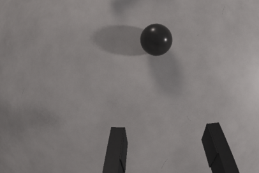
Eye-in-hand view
(1) how far till the fingertips are even with the ball
Solution: 3.3 inches
(2) Before grasping the ball, what lateral and vertical alignment move is needed?
Solution: left by 0.1 inches, then up by 1.8 inches
